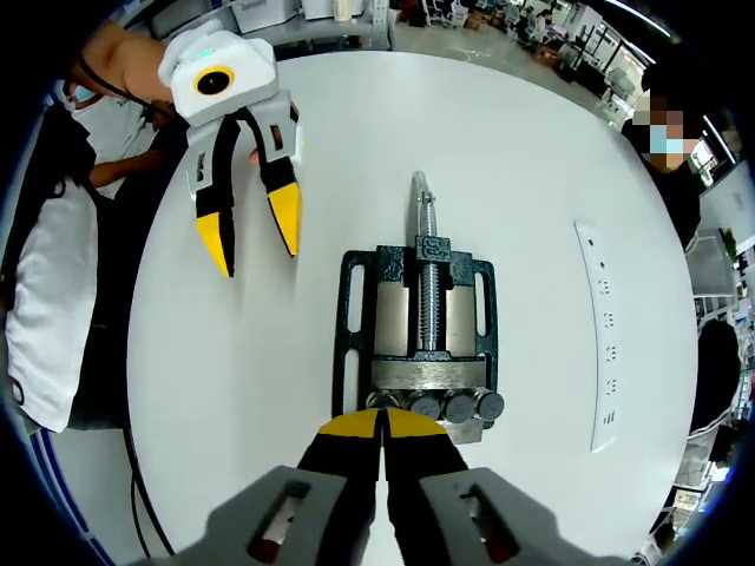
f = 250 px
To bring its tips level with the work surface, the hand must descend 68 millimeters.
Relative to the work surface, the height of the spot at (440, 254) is 43 millimeters.
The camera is 205 millimeters above the work surface.
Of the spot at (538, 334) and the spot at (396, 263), the spot at (538, 334) is lower.
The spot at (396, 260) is 22 millimeters above the work surface.
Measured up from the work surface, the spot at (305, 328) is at 0 millimeters.
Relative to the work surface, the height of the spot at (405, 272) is 23 millimeters.
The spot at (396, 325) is 24 millimeters above the work surface.
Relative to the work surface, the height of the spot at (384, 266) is 21 millimeters.
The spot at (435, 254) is 42 millimeters above the work surface.
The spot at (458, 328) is 24 millimeters above the work surface.
